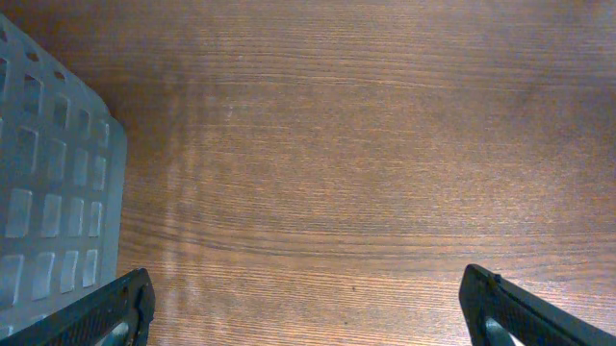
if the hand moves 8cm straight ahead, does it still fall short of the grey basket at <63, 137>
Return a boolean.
True
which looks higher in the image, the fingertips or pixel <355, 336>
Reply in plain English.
The fingertips are higher in the image.
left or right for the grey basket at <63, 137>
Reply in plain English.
Aligning the TCP with the grey basket at <63, 137> requires a shift to the left.
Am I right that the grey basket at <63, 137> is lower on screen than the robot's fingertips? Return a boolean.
False.
